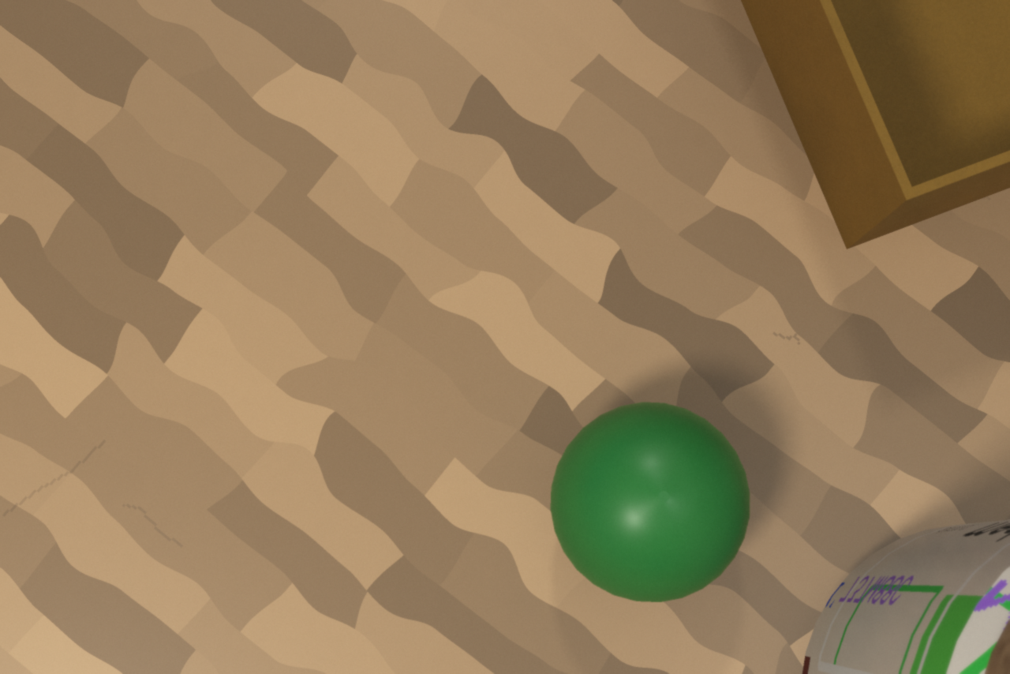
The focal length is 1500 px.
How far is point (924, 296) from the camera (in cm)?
32.9
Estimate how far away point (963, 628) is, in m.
0.23
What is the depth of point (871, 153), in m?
0.30
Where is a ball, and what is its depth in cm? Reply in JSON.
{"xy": [650, 502], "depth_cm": 28.0}
